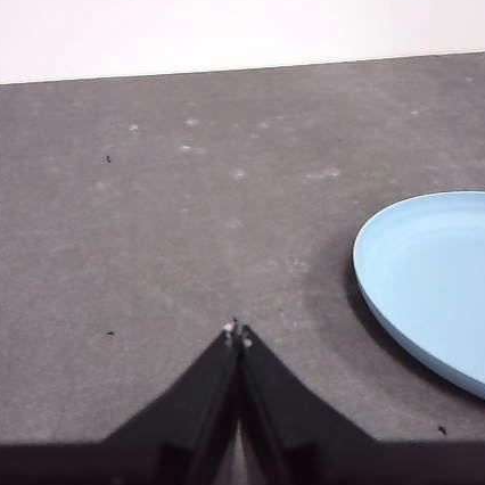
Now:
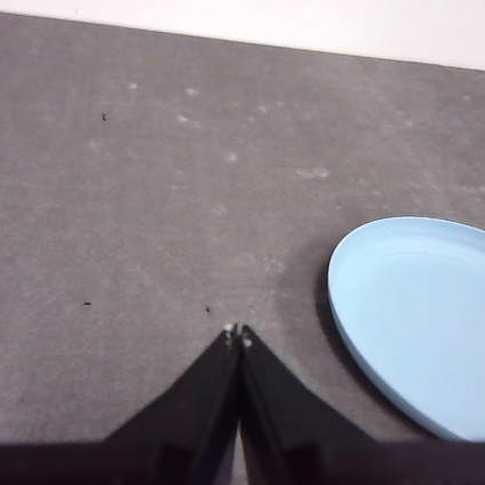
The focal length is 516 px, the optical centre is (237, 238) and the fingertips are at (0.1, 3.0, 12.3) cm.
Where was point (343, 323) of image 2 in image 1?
[380, 310]
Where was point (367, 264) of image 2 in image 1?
[394, 248]
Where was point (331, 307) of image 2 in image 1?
[364, 296]
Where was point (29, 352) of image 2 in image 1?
[56, 389]
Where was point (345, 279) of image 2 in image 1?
[373, 266]
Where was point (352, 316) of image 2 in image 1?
[386, 301]
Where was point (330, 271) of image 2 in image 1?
[355, 261]
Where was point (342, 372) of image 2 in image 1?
[388, 360]
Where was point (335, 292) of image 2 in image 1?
[364, 280]
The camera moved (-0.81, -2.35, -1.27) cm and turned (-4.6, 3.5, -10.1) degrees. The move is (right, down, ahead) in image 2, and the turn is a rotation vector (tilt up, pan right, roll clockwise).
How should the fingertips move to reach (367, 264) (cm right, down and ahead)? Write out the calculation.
In image 1: (394, 248)
Lens distortion: small
With the camera's turn undone = (394, 248) rotated by (4.6, -3.5, 10.1) degrees = (360, 231)
Parallax in y = 231 - 264 = -33 px
Pixels from centre = 231 - 238 = -7 px
Depth = (focal length * move down - pixels from centre * move ahead) / parallax = (516 * (-2.35) - (-7) * (-1.27)) / (-33) = (-1212.6 - 8.89) / (-33) = -1221.49 / (-33) = 37.0 cm
Right of the camera = (x - centre x) * depth / focal length = (367 - 237) * 37.0 / 516 = 9.3 cm
Down from the camera = (y - centre y) * depth / focal length = (264 - 238) * 37.0 / 516 = 1.9 cm
Offset = (right, down, depth) - fingertips = (9.3, 1.9, 37.0) - (0.1, 3.0, 12.3) = (9.2, -1.1, 24.7) cm
Between the fingers? no
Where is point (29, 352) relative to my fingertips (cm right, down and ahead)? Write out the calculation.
In image 1: (56, 389)
Lens distortion: small
With the camera's turn undone = (56, 389) rotated by (4.6, -3.5, 10.1) degrees = (3, 312)
Parallax in y = 312 - 352 = -40 px
Pixels from centre = 312 - 238 = 74 px
Depth = (focal length * move down - pixels from centre * move ahead) / parallax = (516 * (-2.35) - 74 * (-1.27)) / (-40) = (-1212.6 - (-93.98)) / (-40) = -1118.62 / (-40) = 28.0 cm
Right of the camera = (x - centre x) * depth / focal length = (29 - 237) * 28.0 / 516 = -11.3 cm
Down from the camera = (y - centre y) * depth / focal length = (352 - 238) * 28.0 / 516 = 6.2 cm
Offset = (right, down, depth) - fingertips = (-11.3, 6.2, 28.0) - (0.1, 3.0, 12.3) = (-11.4, 3.2, 15.7) cm
Between the fingers? no
